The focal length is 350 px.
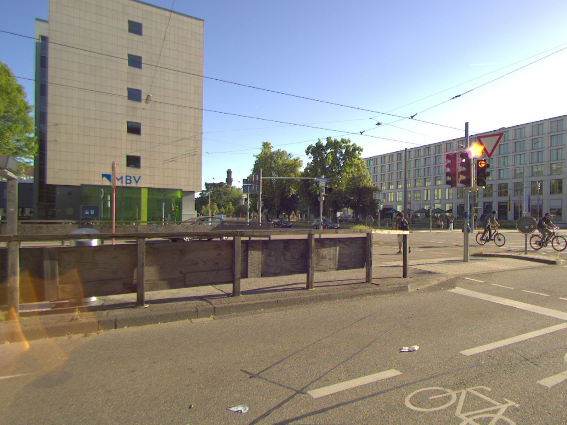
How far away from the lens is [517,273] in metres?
8.56

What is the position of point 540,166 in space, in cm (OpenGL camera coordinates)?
(5674, 963, -7307)

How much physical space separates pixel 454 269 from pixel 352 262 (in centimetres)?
368

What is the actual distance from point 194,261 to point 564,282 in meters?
8.02

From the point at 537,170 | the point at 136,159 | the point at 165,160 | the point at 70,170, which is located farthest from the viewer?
the point at 537,170

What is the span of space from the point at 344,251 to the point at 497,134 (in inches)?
275

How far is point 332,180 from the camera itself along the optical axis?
2465 inches

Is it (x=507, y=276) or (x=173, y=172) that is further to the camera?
(x=173, y=172)

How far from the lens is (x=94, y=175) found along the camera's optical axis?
35498mm

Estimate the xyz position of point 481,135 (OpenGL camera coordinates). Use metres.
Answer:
(6.28, 2.34, -10.65)

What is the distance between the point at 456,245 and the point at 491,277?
9.60 metres

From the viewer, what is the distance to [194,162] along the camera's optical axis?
39679 millimetres

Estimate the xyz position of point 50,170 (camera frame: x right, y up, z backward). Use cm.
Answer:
(-2146, 373, -3396)

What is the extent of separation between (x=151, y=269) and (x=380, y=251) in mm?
10488

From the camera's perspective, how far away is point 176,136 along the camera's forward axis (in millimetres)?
38798

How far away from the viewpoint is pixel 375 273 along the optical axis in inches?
320

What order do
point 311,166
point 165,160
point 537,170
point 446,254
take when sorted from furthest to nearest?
point 537,170
point 311,166
point 165,160
point 446,254

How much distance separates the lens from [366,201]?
189ft

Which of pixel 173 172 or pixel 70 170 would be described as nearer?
pixel 70 170

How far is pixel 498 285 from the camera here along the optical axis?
7.16 m

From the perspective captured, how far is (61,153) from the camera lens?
113ft

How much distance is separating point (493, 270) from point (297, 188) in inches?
2588

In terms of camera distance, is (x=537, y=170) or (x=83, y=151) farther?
(x=537, y=170)
